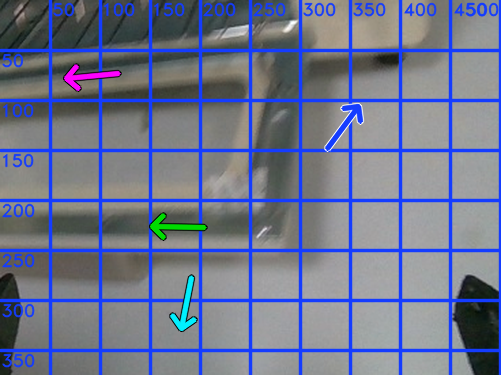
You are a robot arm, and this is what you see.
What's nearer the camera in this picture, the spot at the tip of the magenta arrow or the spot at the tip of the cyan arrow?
spot at the tip of the cyan arrow
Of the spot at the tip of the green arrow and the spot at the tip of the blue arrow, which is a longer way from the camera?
spot at the tip of the blue arrow
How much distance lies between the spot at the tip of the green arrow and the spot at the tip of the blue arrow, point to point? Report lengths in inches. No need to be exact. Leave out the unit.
6
